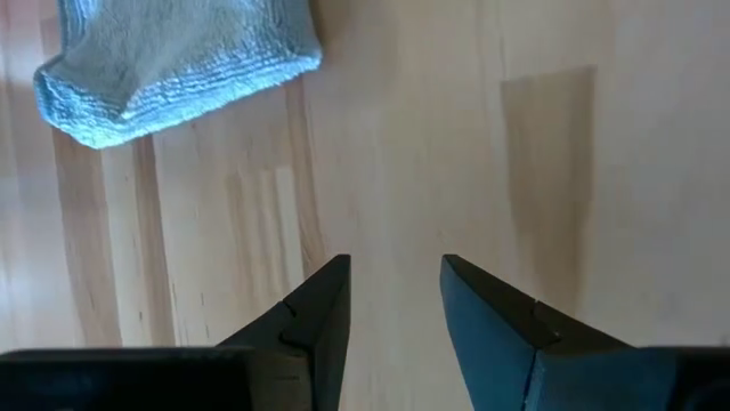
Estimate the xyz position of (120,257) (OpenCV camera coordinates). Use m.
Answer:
(-0.145, 0.028, 0.215)

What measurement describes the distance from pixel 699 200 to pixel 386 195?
0.345ft

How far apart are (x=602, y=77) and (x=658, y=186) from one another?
41 mm

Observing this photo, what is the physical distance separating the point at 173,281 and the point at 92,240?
0.07 m

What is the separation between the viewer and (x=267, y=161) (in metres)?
0.17

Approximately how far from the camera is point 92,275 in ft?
0.73

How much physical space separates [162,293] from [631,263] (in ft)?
0.72

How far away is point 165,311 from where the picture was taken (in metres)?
0.20

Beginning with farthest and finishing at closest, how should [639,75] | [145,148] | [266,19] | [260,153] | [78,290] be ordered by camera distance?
[78,290]
[145,148]
[260,153]
[266,19]
[639,75]

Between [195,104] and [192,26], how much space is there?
0.03 meters

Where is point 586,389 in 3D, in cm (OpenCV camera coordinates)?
(2.8, 2.3, 4.7)

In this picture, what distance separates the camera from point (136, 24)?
18.3 centimetres

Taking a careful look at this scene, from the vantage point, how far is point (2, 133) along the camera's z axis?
250 mm

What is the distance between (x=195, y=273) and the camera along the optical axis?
194 millimetres

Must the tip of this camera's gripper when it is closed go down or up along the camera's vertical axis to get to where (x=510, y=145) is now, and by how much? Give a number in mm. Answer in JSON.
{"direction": "up", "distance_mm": 42}

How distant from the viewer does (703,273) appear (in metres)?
0.12

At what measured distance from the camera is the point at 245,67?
15.5 centimetres

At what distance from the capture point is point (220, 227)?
187 millimetres

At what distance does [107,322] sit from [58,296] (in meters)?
0.05

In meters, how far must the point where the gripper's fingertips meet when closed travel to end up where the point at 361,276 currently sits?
0.05

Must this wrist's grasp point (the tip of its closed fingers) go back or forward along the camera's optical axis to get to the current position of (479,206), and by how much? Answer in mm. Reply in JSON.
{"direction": "forward", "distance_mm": 31}

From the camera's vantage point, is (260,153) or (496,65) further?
(260,153)

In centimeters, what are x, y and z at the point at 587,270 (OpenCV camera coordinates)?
(7.7, 2.1, 12.8)

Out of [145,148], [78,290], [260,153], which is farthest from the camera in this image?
[78,290]

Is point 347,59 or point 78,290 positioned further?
point 78,290

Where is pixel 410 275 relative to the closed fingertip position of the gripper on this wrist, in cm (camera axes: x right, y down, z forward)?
(0.7, 0.8, 4.3)

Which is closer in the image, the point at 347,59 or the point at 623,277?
the point at 623,277
